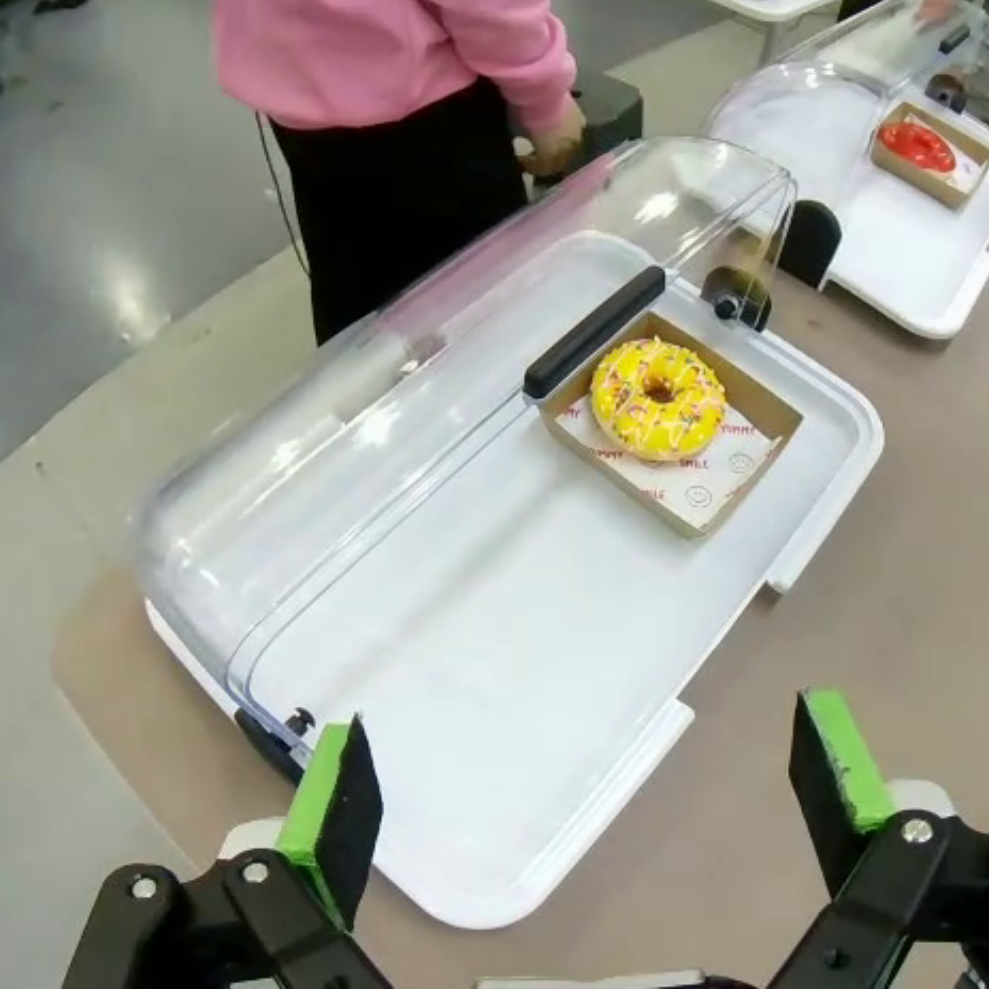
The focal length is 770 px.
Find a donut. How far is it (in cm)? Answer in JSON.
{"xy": [659, 403], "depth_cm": 51.8}
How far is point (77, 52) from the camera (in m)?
2.46
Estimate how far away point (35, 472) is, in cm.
146.7
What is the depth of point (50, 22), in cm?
264.0
